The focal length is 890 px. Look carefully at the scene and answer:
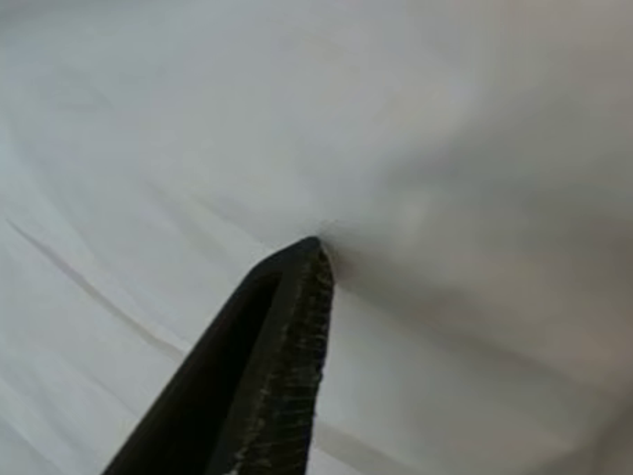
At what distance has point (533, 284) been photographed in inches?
4.46

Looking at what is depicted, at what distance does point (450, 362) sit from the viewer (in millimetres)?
124

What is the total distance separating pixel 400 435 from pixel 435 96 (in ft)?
0.166

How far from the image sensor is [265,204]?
5.47 inches

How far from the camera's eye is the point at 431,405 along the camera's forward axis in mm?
128

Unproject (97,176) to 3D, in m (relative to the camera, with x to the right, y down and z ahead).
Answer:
(-0.036, -0.010, 0.171)

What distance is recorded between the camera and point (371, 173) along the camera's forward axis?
0.120m

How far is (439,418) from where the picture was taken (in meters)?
0.127

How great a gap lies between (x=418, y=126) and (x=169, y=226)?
59mm

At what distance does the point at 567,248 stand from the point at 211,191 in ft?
0.197

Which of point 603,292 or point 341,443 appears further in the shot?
point 341,443

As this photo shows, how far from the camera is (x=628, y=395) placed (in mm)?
115

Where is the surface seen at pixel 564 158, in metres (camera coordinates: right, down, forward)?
(0.031, -0.010, 0.110)

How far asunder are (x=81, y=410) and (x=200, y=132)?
0.254 ft

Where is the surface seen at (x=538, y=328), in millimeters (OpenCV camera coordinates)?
(29, 12, 115)

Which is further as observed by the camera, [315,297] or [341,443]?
[341,443]

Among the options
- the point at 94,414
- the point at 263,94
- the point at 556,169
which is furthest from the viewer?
the point at 94,414

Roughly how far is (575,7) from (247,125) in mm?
53

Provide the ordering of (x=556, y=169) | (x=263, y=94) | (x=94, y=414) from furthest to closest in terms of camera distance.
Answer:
(x=94, y=414) > (x=263, y=94) > (x=556, y=169)

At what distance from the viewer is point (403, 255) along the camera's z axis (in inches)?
4.79

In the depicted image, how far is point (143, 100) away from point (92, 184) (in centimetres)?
2.3

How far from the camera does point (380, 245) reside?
12.4cm
